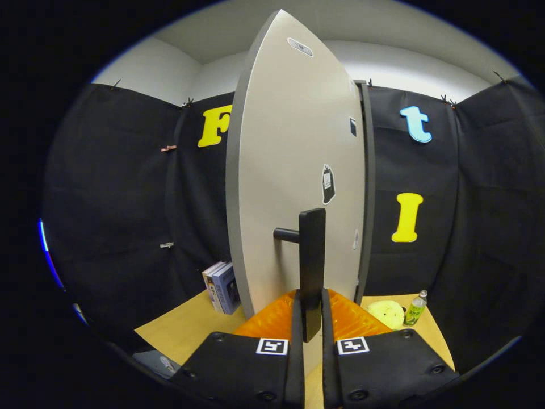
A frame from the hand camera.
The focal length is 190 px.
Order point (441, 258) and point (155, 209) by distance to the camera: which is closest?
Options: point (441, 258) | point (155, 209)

point (441, 258)

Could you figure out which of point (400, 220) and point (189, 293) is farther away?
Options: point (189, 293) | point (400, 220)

point (189, 293)

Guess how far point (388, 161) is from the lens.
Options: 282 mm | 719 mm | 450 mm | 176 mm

719 mm

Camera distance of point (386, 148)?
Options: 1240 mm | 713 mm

713 mm

